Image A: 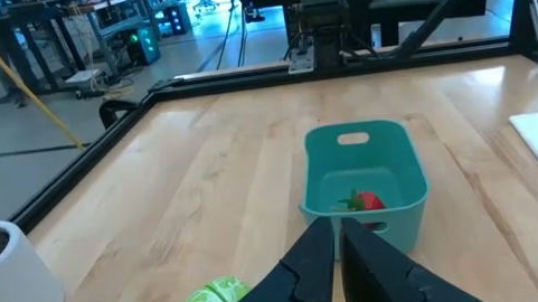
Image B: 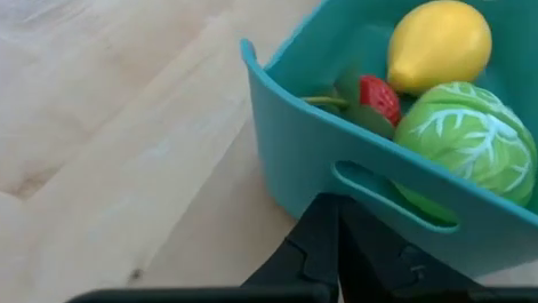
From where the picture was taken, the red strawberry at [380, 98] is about 13.2 cm away.
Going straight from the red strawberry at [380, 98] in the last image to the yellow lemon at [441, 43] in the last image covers 4.3 cm.
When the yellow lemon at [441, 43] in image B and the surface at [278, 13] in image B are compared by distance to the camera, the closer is the yellow lemon at [441, 43] in image B.
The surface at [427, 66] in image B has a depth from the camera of 14.8 cm.
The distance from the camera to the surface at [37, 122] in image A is 384.3 cm.
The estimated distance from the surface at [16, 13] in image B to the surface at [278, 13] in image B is 13.2 cm.
